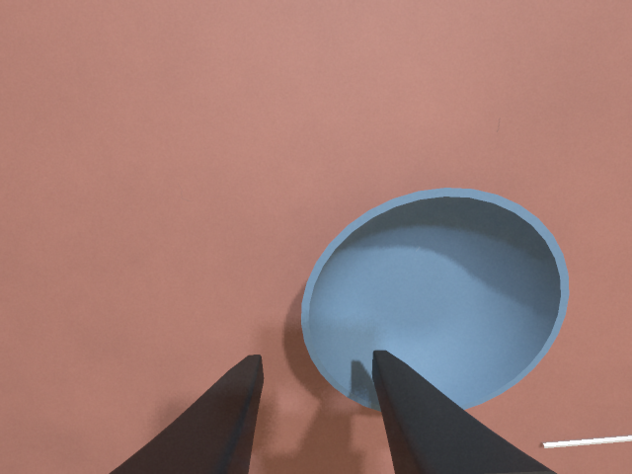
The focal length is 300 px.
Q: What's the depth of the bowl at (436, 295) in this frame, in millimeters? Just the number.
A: 138
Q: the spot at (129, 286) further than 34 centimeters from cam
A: no
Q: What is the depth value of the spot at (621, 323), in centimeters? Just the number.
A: 14.7
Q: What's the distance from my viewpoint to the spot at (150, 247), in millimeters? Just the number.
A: 135
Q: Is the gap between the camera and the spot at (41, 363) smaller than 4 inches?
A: no
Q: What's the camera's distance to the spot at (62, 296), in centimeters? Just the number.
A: 14.4
